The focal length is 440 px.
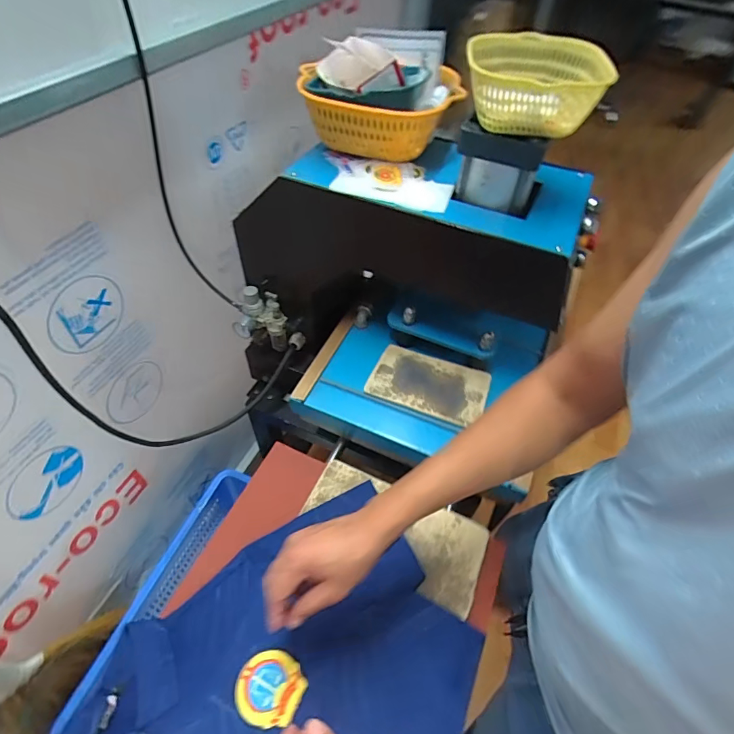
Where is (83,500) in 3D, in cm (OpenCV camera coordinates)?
(-53.6, 25.3, 83.6)

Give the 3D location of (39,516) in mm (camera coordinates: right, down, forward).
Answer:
(-560, 257, 756)

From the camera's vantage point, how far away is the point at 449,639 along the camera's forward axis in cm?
57.3

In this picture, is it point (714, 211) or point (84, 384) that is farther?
point (84, 384)

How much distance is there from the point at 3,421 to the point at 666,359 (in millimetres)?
801

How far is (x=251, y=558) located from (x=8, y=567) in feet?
1.474

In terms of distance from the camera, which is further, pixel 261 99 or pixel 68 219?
pixel 261 99

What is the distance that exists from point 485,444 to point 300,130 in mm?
875

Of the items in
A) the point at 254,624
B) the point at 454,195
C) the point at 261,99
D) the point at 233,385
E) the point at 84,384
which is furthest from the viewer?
the point at 233,385

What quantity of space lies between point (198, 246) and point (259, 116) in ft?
0.952

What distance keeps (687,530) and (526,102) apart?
46.2 centimetres

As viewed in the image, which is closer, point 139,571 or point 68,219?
point 68,219

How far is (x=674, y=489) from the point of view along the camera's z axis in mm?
268

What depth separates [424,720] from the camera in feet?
1.719

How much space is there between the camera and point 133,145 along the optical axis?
64.5 cm

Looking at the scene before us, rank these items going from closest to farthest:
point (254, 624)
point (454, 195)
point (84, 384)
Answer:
point (254, 624)
point (454, 195)
point (84, 384)

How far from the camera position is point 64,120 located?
0.523 metres

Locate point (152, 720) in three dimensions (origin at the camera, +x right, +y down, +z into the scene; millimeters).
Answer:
(-248, 409, 510)

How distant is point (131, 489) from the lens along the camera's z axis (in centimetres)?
96.0

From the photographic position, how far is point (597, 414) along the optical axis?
0.459m

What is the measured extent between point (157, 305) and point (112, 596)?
719 mm

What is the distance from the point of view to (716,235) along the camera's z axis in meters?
0.263

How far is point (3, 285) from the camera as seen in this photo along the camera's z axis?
563 millimetres
